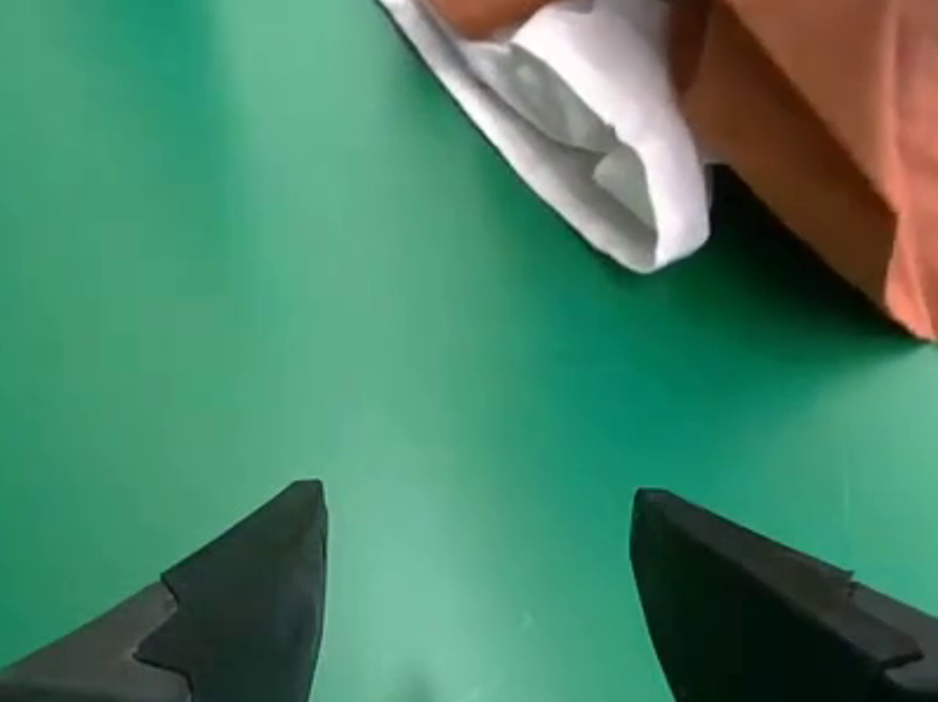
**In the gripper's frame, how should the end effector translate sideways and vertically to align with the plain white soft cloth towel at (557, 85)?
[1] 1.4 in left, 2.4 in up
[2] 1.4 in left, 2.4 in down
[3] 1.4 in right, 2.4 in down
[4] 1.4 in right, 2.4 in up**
4

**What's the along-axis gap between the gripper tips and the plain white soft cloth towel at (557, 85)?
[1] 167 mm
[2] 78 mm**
1

